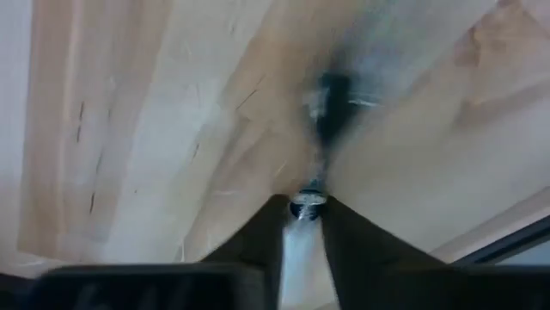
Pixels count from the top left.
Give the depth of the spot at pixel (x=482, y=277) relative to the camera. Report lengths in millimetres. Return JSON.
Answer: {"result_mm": 35}
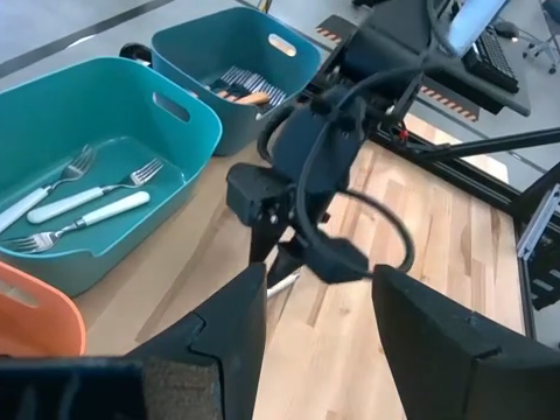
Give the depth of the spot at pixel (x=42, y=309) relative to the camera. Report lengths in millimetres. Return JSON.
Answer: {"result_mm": 301}
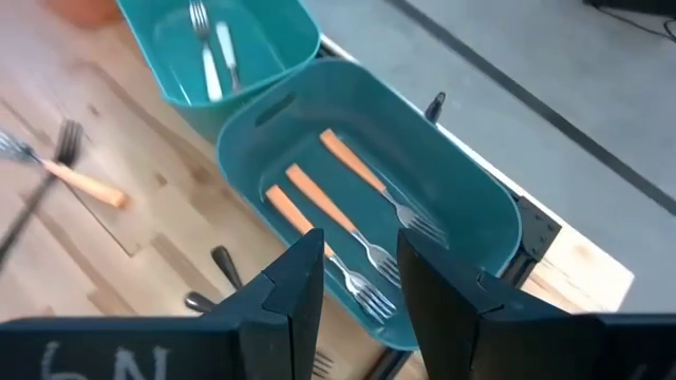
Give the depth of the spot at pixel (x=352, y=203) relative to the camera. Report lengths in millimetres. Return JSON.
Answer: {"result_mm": 438}
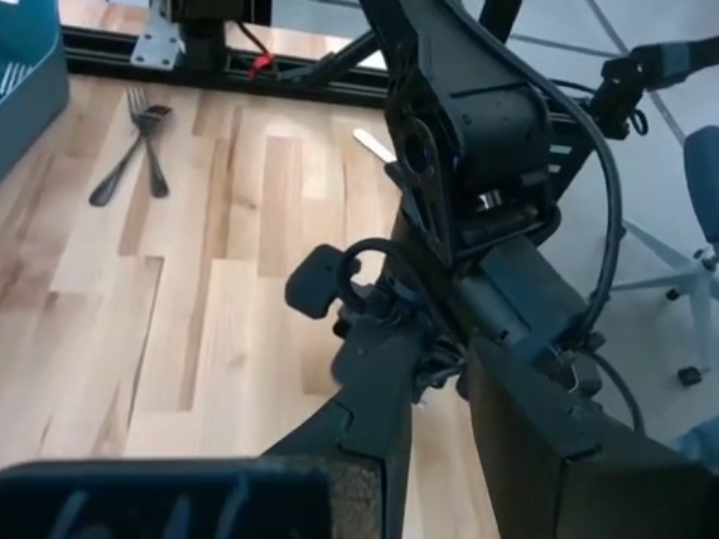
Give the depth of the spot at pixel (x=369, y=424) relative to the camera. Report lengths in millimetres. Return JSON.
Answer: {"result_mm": 66}
